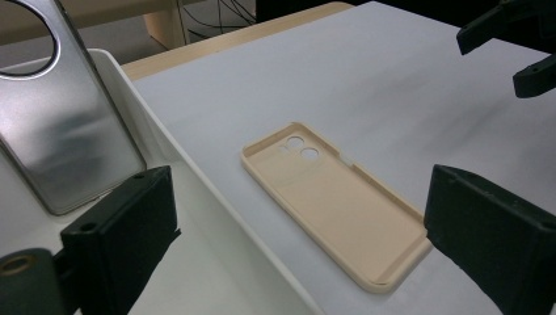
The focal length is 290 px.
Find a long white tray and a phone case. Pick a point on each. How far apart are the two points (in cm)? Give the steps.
Long white tray: pixel (220, 276), depth ≈ 19.7 cm
Phone case: pixel (363, 225), depth ≈ 22.9 cm
Offset in the image plane ≈ 11.2 cm
Depth offset = 22.9 − 19.7 = 3.2 cm
Straight-line distance = √(offset in the image plane² + depth offset²) = √(11.2² + 3.2²) = 11.6 cm
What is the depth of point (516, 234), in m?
0.06
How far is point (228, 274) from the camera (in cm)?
19.5
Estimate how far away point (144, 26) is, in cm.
214.8
